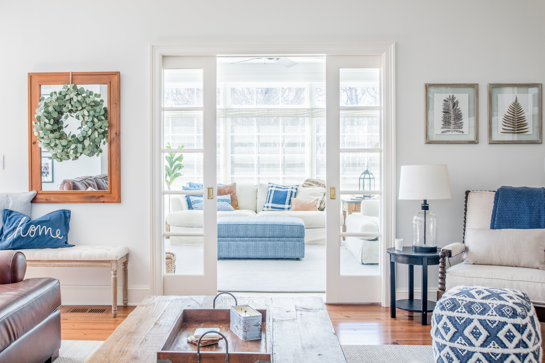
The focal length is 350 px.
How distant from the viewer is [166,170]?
3016 millimetres

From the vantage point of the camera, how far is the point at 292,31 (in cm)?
292

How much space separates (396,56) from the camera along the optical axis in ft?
9.55

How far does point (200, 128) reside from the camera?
9.91 feet

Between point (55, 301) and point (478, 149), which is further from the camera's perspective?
point (478, 149)

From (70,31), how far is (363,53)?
2.48 meters

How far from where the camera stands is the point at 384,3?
2.90m

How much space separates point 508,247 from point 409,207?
2.42 feet

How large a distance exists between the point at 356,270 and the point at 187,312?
179cm

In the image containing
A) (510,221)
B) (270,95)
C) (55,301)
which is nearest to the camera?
(55,301)

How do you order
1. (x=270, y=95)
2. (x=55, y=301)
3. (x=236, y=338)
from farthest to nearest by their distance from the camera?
(x=270, y=95), (x=55, y=301), (x=236, y=338)

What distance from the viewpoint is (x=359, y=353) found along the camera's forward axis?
2143 mm

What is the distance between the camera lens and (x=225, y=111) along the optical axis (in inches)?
254

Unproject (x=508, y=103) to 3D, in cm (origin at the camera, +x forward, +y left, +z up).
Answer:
(290, -197, 65)

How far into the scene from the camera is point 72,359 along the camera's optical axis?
2057 millimetres

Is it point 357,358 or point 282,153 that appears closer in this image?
point 357,358

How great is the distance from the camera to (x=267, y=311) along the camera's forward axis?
158 cm

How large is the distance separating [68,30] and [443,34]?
3.16 m

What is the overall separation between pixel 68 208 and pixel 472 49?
3.67 m

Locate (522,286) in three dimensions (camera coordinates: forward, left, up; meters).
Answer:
(2.18, -1.56, -0.66)

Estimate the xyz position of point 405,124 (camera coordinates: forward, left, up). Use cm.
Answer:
(293, -111, 48)

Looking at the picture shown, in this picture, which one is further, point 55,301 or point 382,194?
point 382,194

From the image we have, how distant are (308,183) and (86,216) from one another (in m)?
3.93
